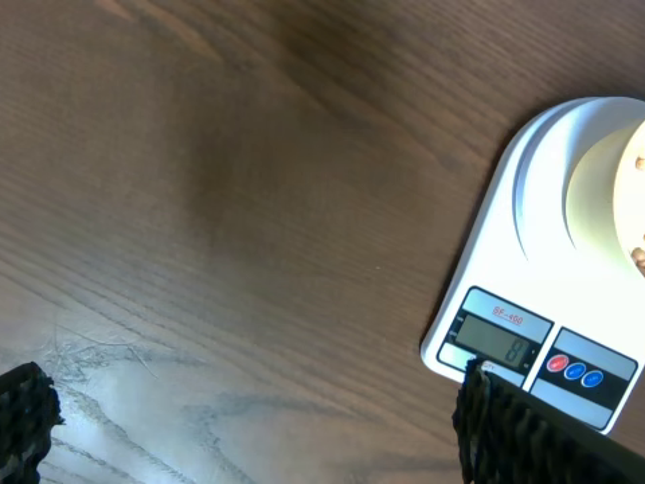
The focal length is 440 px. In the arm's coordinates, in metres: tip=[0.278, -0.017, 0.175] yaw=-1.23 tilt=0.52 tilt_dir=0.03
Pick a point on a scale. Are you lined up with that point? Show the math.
Scale: at (544, 313)
Spot straight below the gripper: (208, 307)
Offset right in the image ≈ 0.221 m
Offset up in the image ≈ -0.004 m
Image right, in the arm's axes = (cos(yaw), sin(yaw)) = (cos(-1.23), sin(-1.23)) = (0.334, -0.942)
Image up, in the arm's axes = (-sin(yaw), cos(yaw)) = (0.942, 0.334)
Move = offset right × image right + offset up × image up = 0.221 × (0.334, -0.942) + (-0.004) × (0.942, 0.334) = (0.070, -0.210) m
New position = tip + move = (0.278, -0.017) + (0.070, -0.210) = (0.348, -0.227) m
Distance to move = √(0.070² + (-0.210)²) = 0.221 m
Lined up (within 0.02 m)? 0.221 ≥ 0.02, so no
